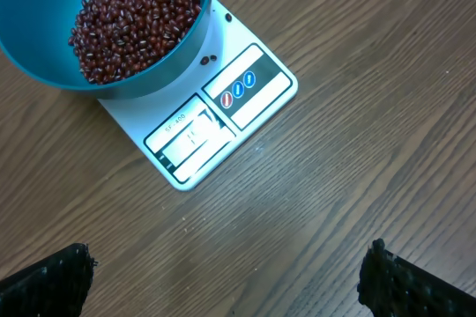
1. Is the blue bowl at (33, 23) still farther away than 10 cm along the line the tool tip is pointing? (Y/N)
Y
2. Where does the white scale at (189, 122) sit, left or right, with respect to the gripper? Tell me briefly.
I'm going with left.
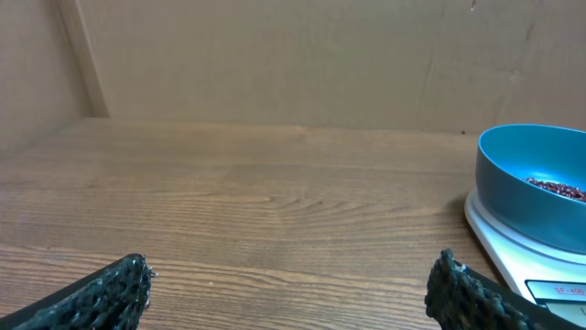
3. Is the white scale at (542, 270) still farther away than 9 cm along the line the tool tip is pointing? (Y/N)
Y
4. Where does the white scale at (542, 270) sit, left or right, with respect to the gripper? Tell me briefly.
I'm going with right.
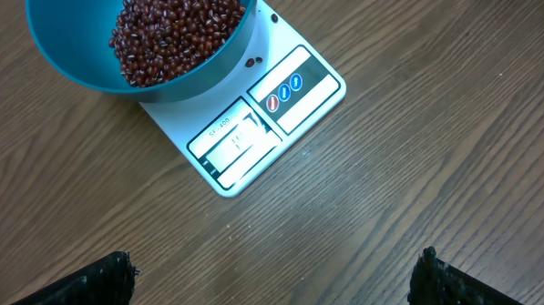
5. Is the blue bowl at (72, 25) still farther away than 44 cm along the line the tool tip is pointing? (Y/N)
N
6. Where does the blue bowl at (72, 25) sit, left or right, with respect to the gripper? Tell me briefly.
I'm going with left.
